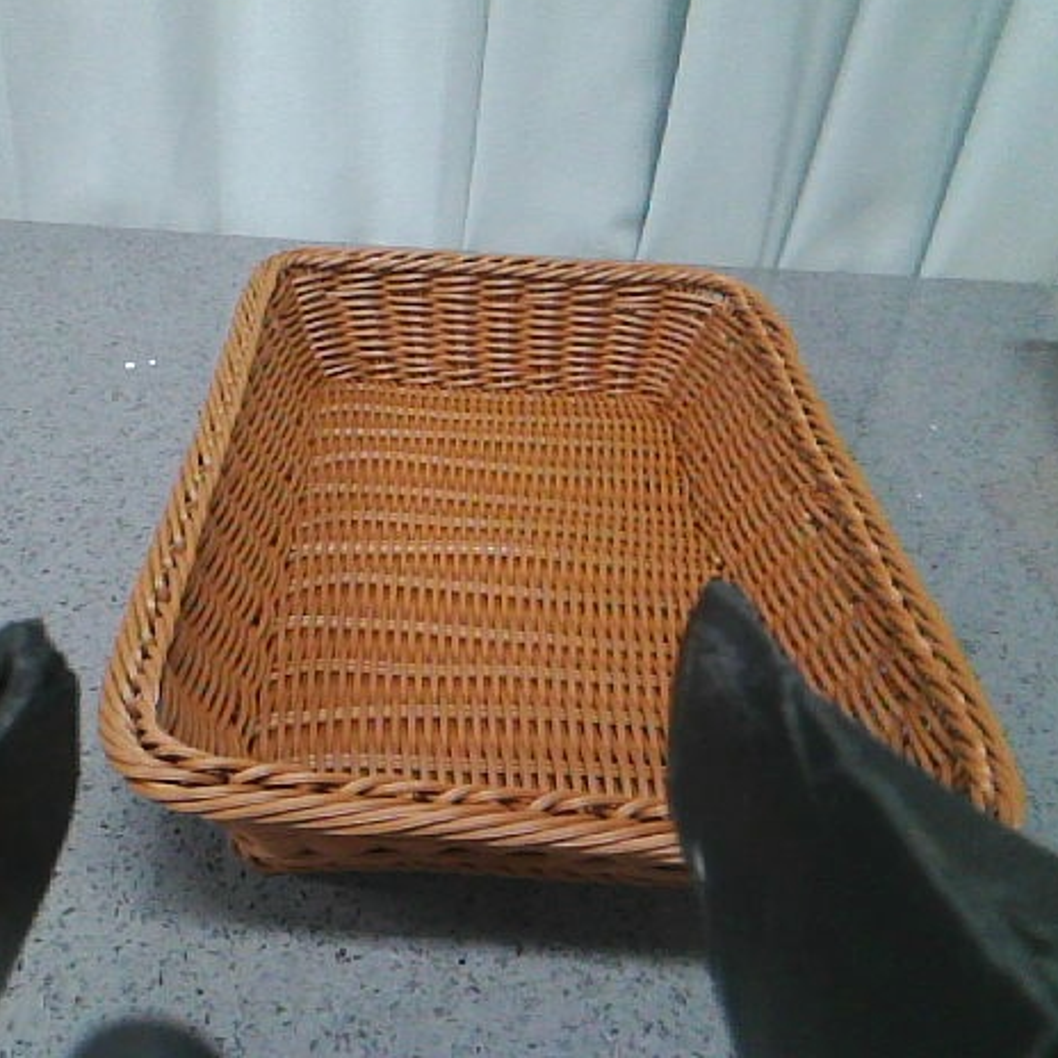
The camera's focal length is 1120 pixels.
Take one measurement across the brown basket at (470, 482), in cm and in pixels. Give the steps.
Real size ≈ 24.3 cm
Opposite edges: (149, 554), (917, 579)
Size in pixels = √((917 - 149)² + (579 - 554)²) = 768 px
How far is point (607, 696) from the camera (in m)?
0.383
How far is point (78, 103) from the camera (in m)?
0.675
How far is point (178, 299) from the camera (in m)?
0.637
